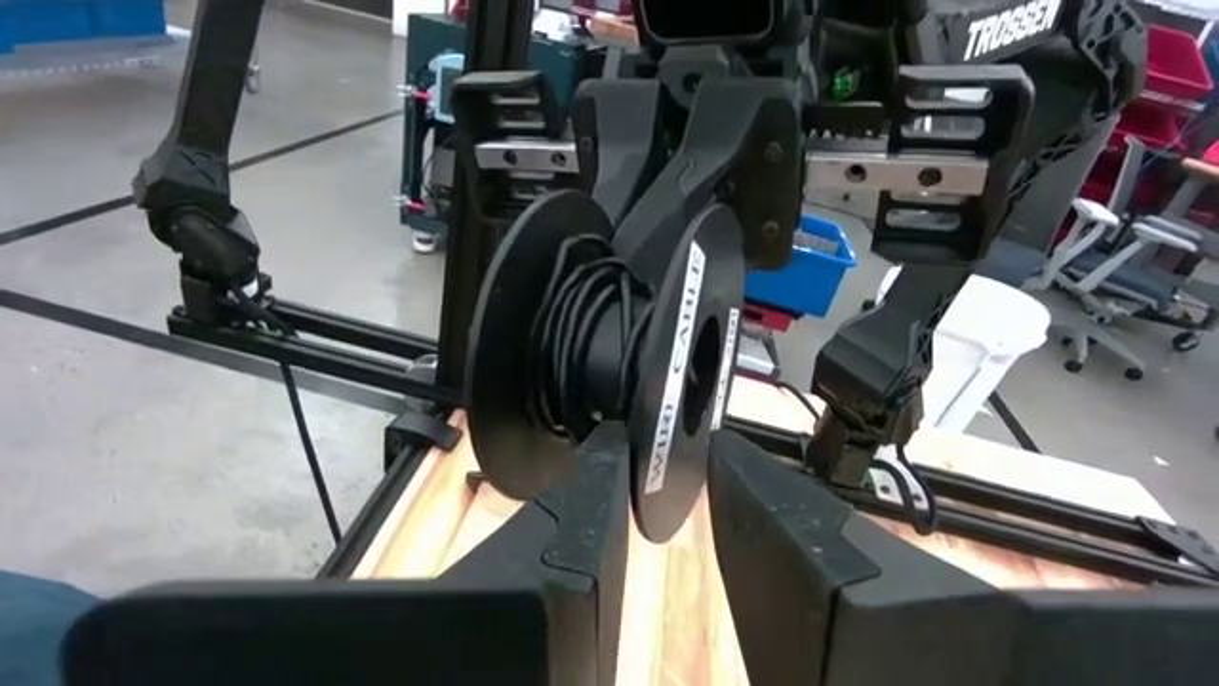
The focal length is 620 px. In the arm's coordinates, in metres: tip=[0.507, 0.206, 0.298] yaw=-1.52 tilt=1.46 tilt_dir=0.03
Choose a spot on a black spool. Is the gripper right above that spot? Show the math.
Black spool: at (619, 353)
Going straight down, the gripper lands at: (652, 523)
Offset right in the image ≈ -0.010 m
Offset up in the image ≈ 0.023 m
Image right, in the arm's axes = (cos(yaw), sin(yaw)) = (cos(-1.52), sin(-1.52)) = (0.051, -0.999)
Image up, in the arm's axes = (-sin(yaw), cos(yaw)) = (0.999, 0.051)
Move = offset right · image right + offset up · image up = -0.010 · (0.051, -0.999) + 0.023 · (0.999, 0.051) = (0.022, 0.011) m
New position = tip + move = (0.507, 0.206) + (0.022, 0.011) = (0.529, 0.217) m
Length of the move = √(0.022² + 0.011²) = 0.025 m
Lined up (within 0.02 m)? 0.025 ≥ 0.02, so no
